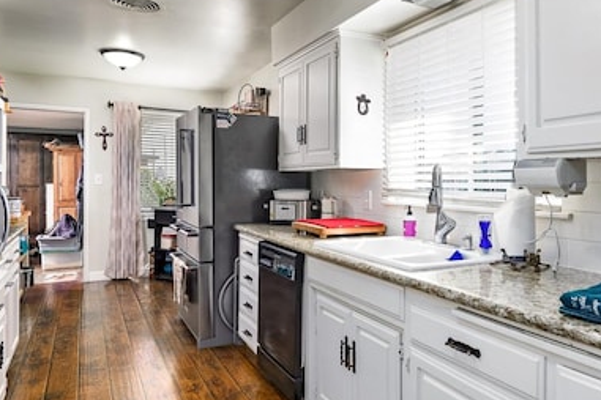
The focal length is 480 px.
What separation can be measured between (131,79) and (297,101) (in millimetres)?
3368

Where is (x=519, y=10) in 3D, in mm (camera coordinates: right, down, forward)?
(780, -676, 1610)

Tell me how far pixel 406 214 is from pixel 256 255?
1039 millimetres

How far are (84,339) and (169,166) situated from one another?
9.99 ft

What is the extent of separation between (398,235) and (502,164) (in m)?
0.95

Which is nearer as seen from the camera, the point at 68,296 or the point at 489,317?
the point at 489,317

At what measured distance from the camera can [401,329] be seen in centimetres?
179

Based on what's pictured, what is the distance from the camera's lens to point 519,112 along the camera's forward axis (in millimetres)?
1637

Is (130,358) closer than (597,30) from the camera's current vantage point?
No

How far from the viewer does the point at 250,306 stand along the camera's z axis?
11.2 ft

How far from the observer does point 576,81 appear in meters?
1.42

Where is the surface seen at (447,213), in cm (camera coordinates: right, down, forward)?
(79, 7, 249)

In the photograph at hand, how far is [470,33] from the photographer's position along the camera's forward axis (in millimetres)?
2341

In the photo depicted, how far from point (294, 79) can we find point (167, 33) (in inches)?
52.8

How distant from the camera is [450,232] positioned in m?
2.39

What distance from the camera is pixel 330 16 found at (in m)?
2.99

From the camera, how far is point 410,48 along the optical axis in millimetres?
2836

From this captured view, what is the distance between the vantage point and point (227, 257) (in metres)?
3.71

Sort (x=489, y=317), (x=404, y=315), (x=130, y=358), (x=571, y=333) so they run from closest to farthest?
(x=571, y=333)
(x=489, y=317)
(x=404, y=315)
(x=130, y=358)

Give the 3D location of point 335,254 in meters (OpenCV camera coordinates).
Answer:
(0.17, 0.25, 2.26)

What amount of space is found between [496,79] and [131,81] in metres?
5.12

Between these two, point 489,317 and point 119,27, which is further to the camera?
point 119,27

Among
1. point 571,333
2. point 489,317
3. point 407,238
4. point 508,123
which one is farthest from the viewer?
point 407,238
